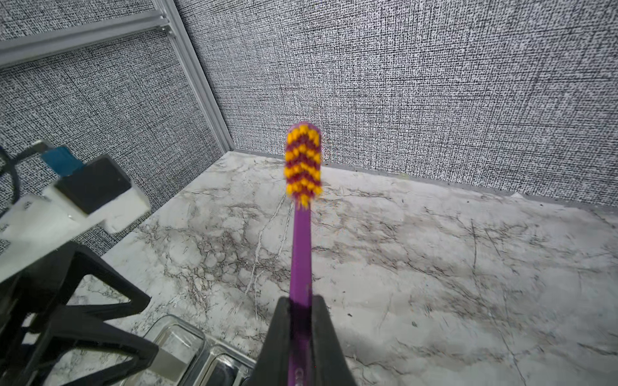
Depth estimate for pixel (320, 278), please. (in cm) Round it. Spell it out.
thirty-seven centimetres

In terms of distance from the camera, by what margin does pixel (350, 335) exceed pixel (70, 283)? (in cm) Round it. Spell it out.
thirteen centimetres

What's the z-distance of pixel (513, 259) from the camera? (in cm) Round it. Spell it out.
thirty-three centimetres

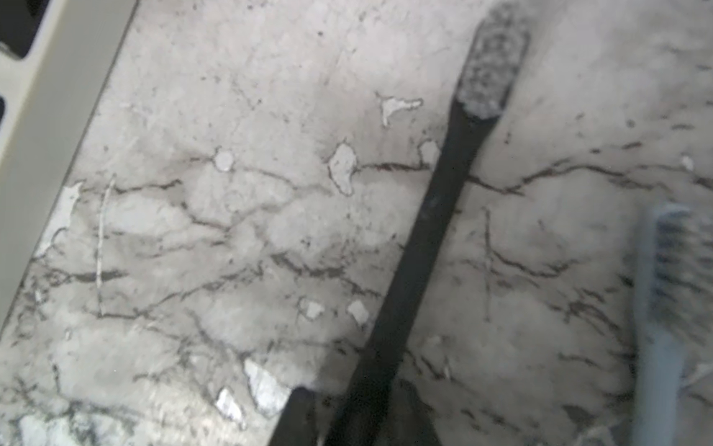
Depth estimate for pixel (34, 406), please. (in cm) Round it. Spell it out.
twelve centimetres

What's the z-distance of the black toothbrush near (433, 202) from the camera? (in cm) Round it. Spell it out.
ten centimetres

